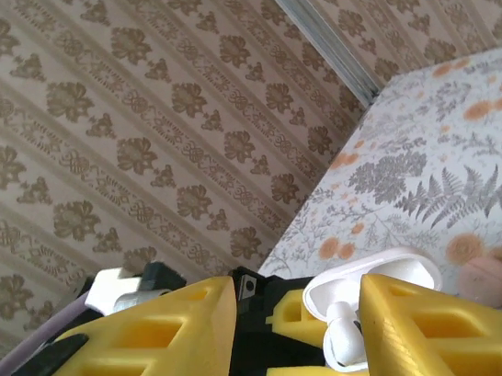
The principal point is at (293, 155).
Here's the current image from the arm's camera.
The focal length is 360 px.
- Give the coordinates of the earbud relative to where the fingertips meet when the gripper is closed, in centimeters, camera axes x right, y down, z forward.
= (1.9, 3.5, 4.1)
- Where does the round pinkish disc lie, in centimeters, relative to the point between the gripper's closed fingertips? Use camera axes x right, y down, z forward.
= (17.6, 8.1, 23.4)
